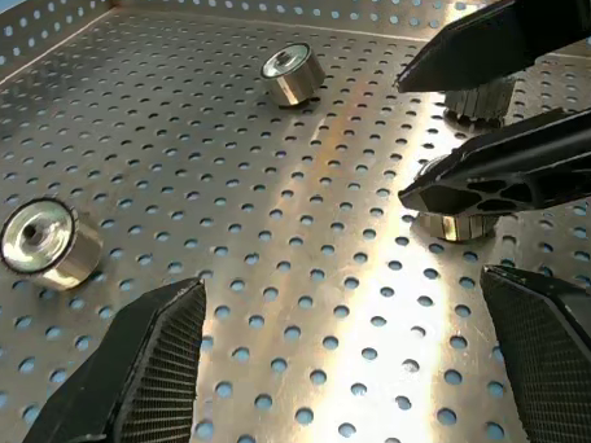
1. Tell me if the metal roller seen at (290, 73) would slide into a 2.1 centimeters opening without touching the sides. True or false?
false
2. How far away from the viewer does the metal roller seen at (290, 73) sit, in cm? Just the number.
31.8
